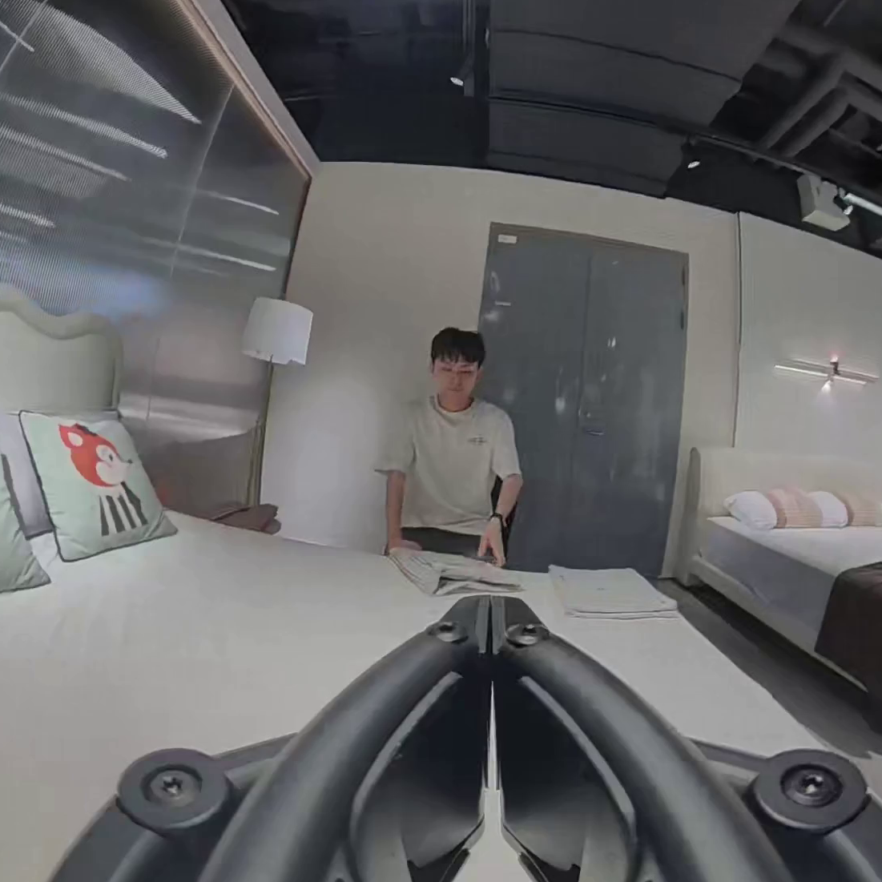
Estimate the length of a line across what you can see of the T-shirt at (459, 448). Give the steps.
Physical size ~ 53.7 cm
Endpoints: (417, 526), (485, 401)
Apparent size = sqrt((485 - 417)**2 + (526 - 401)**2) = 142 px
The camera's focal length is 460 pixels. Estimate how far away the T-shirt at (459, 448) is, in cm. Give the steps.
Depth = focal length * physical size / apparent size = 460 * 53.7 / 142 = 174.0 cm
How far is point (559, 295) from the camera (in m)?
2.958
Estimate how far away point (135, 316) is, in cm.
146.2
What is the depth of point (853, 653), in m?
1.150
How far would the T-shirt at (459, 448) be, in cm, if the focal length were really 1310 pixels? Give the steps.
Depth = focal length * physical size / apparent size = 1310 * 53.7 / 142 = 495.4 cm
